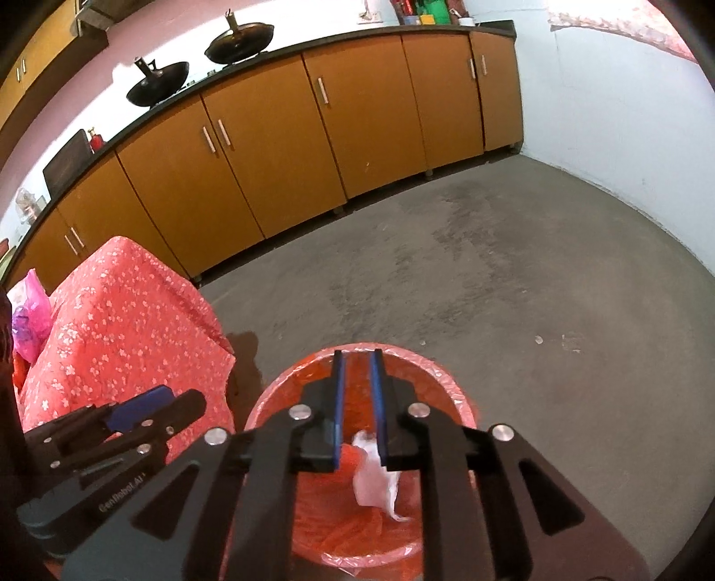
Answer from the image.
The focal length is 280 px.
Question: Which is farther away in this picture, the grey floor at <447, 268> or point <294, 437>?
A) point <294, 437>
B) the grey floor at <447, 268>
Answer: B

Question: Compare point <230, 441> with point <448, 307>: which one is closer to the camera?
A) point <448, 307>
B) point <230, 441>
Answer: B

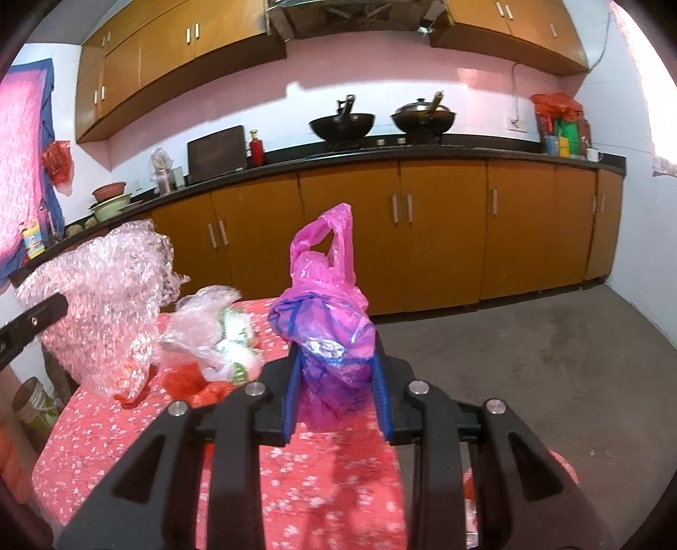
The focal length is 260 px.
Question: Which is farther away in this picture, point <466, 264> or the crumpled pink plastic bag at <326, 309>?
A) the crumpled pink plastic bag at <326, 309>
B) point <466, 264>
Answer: B

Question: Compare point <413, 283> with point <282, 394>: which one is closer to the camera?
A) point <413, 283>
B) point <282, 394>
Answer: B

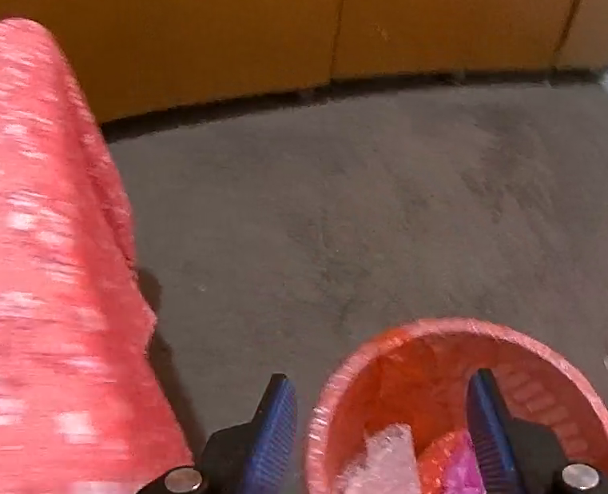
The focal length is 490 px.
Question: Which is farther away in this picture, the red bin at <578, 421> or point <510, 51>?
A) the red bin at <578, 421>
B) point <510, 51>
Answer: B

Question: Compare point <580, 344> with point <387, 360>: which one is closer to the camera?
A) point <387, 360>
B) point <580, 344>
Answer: A

